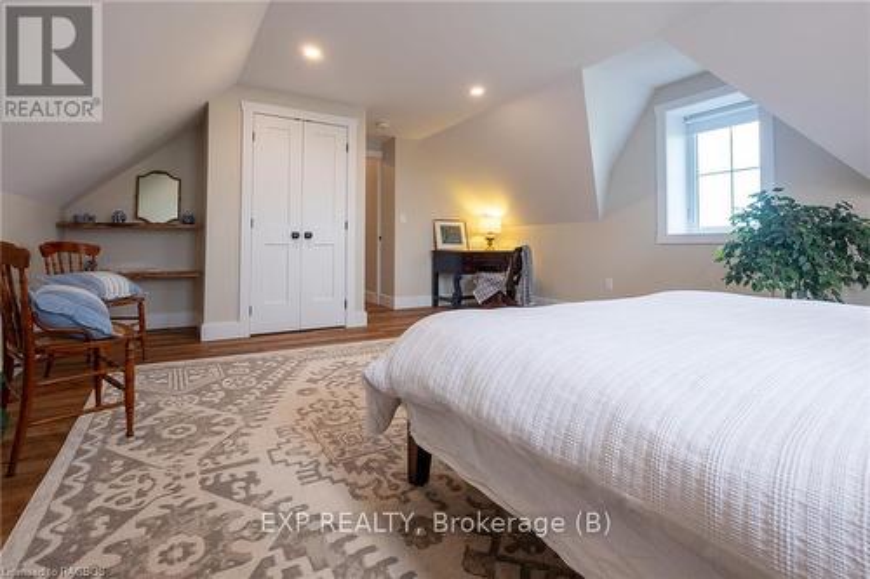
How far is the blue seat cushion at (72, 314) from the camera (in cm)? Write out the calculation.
Opposite edges: (31, 299), (110, 318)
Physical size ≈ 32.1 cm
Apparent size = √((110 − 31)² + (318 − 299)²) = 81 px
Focal length ≈ 420 px
Depth = focal length × physical size ÷ apparent size = 420 × 32.1 ÷ 81 = 166.4 cm
